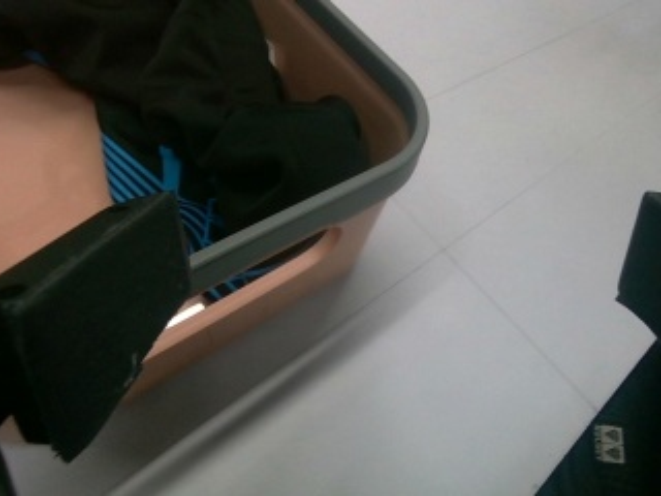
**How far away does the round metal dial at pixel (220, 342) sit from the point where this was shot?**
I can't tell, because I don't see any round metal dial.

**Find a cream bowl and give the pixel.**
I can't tell, because I don't see any cream bowl.

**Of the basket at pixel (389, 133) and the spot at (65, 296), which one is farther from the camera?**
I think the basket at pixel (389, 133).

